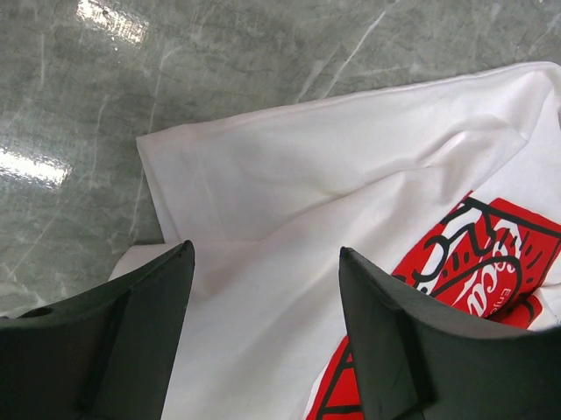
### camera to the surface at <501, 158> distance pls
0.242 m or so.

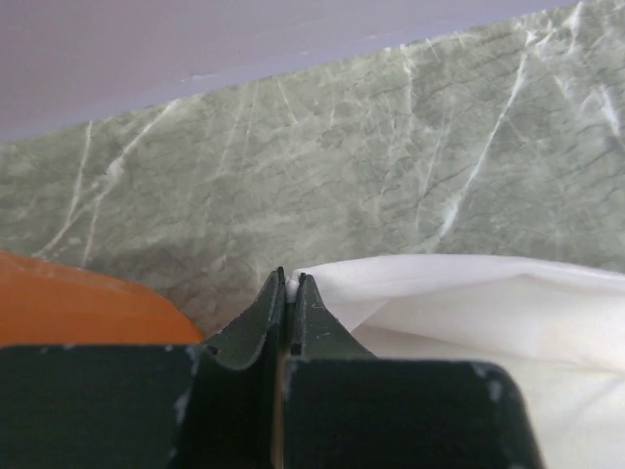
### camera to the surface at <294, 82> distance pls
0.253 m or so.

